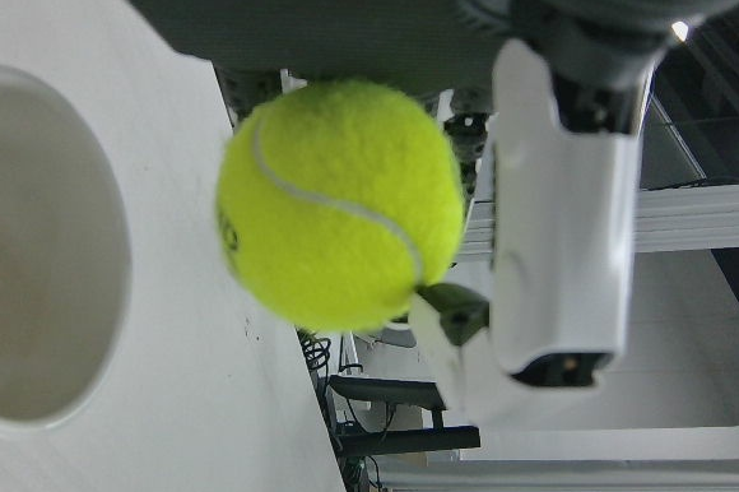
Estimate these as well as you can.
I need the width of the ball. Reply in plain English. For the ball, the width is 4.8 cm.
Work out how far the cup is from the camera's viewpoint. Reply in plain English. From where the picture was taken, the cup is about 20.2 cm away.
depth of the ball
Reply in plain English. In camera coordinates, the ball has a depth of 10.3 cm.
